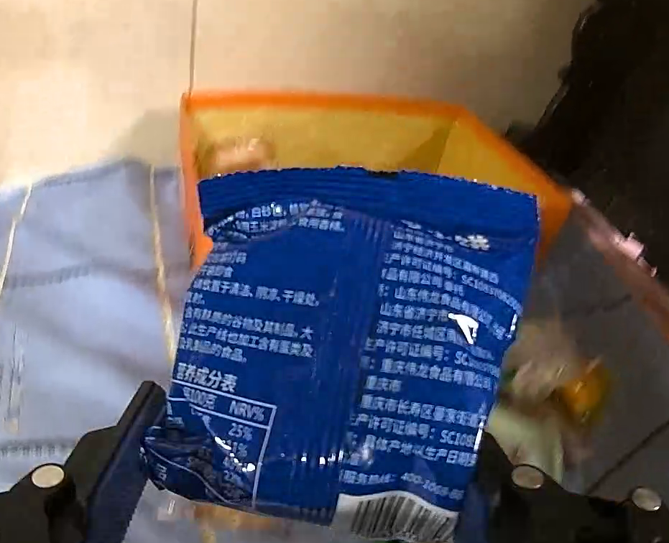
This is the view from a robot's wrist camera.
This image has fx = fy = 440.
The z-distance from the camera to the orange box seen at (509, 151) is 44.5 centimeters.
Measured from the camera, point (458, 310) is 8.8 centimeters away.
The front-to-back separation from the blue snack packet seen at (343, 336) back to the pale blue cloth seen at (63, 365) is 19.5 centimeters.
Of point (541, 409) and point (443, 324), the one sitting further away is point (541, 409).
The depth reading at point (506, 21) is 48.2 centimeters.
